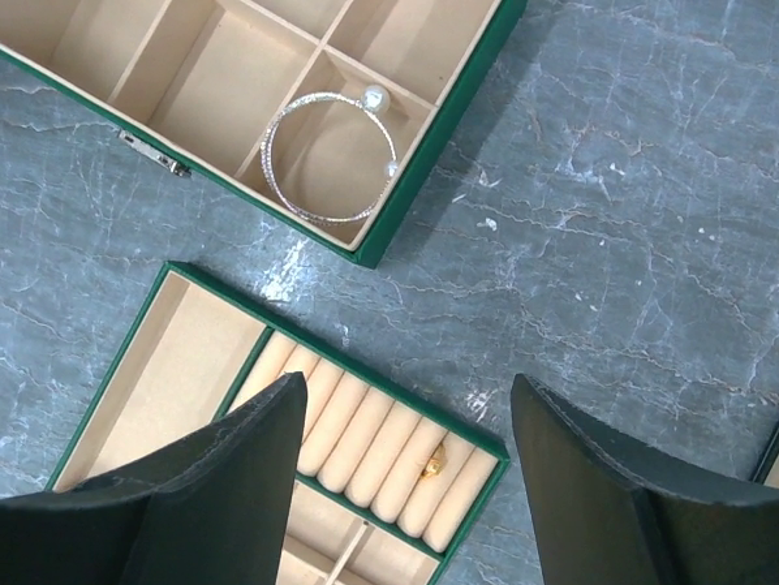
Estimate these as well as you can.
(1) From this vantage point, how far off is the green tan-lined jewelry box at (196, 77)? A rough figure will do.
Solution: 29cm
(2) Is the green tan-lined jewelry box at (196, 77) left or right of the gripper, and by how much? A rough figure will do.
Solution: Left: 12cm
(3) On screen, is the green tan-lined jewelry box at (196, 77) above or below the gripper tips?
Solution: Above
